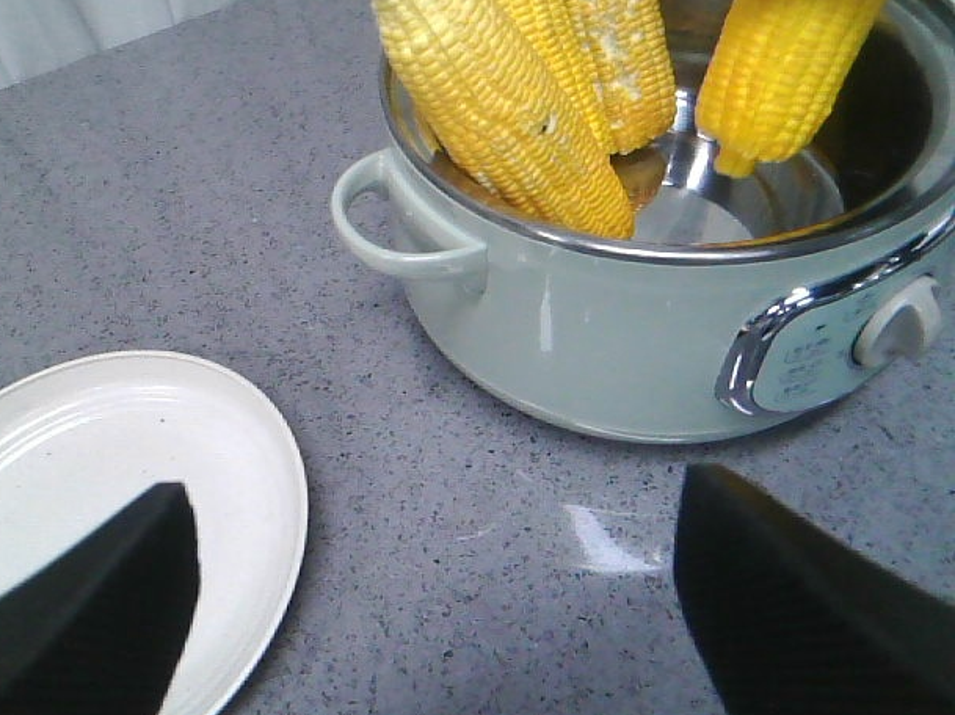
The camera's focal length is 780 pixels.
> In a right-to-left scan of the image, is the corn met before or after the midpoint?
Before.
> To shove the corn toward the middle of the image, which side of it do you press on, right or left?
Right.
